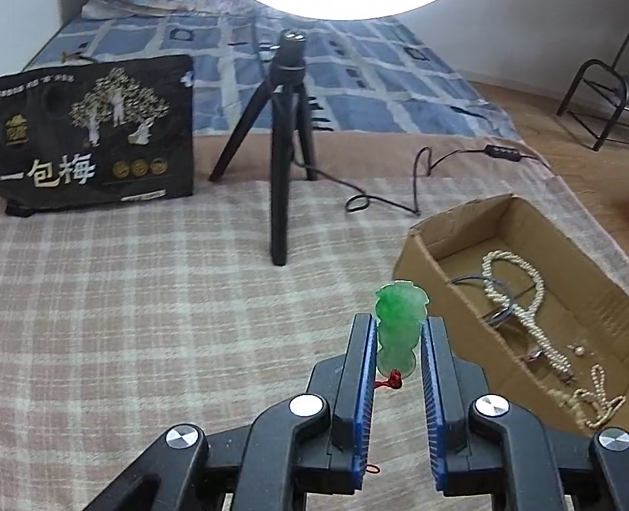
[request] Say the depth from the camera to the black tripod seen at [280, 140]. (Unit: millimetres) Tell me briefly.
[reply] 337 mm from the camera.
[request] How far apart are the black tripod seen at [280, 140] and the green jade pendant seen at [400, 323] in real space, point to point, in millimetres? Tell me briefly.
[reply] It's about 255 mm.
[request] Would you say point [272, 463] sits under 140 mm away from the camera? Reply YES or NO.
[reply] YES
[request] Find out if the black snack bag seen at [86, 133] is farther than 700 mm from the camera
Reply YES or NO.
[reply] NO
